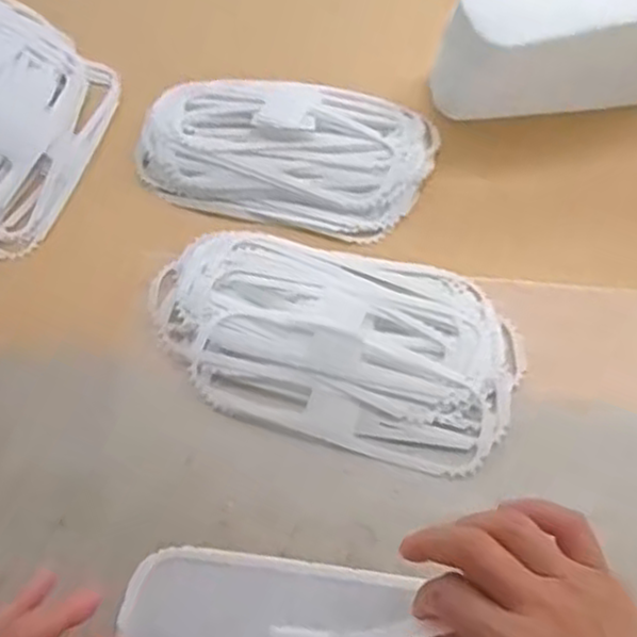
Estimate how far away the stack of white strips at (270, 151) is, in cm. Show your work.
Edge pixels: (144, 124), (424, 183)
Actual size ≈ 21.6 cm
Apparent size = √((424 - 144)² + (183 - 124)²) = 286 px
Focal length ≈ 780 px
Depth = focal length · actual size / apparent size = 780 · 21.6 / 286 = 58.9 cm
